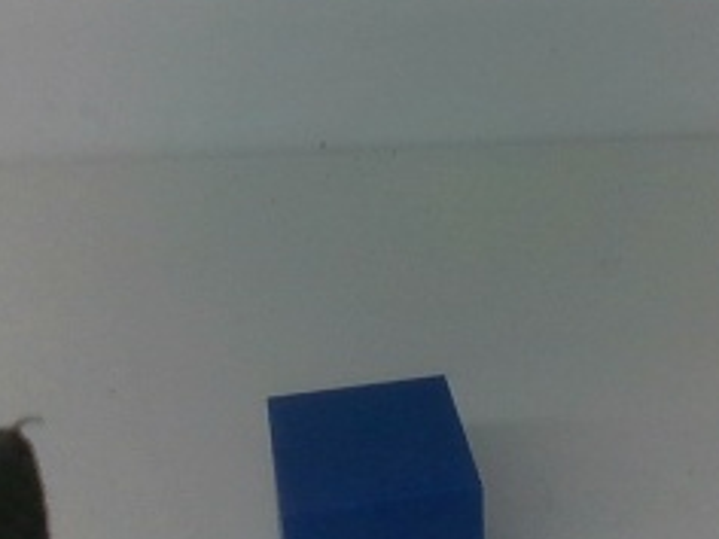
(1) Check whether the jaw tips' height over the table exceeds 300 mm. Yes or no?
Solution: No
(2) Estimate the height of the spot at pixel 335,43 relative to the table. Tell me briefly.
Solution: It's 53 mm up.
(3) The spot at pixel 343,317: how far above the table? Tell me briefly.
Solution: Its height is 0 mm.
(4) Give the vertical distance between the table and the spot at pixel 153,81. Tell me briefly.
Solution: Its height is 38 mm.
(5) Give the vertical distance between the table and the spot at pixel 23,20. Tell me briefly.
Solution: It's 69 mm up.
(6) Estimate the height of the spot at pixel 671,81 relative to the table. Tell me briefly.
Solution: It's 28 mm up.
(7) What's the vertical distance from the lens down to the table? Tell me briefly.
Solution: It's 268 mm up.
